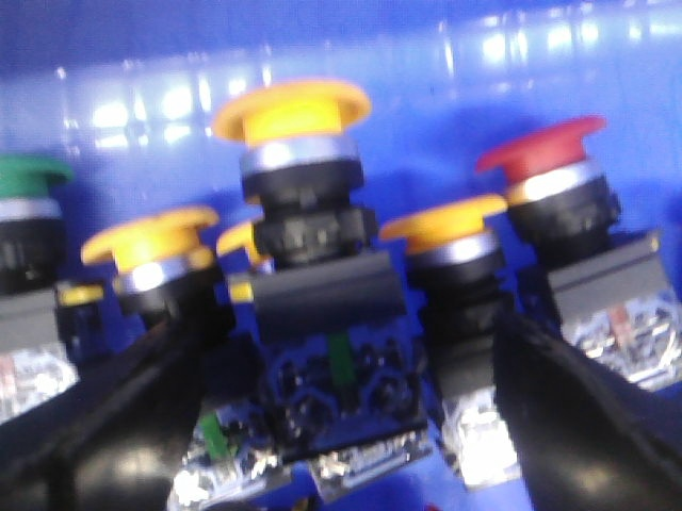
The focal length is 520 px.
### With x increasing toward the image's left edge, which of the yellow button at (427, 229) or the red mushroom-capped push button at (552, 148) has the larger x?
The yellow button.

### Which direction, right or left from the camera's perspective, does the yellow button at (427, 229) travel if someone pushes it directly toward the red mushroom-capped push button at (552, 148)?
Right.

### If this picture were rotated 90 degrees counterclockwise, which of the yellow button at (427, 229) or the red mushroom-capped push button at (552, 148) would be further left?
The red mushroom-capped push button.

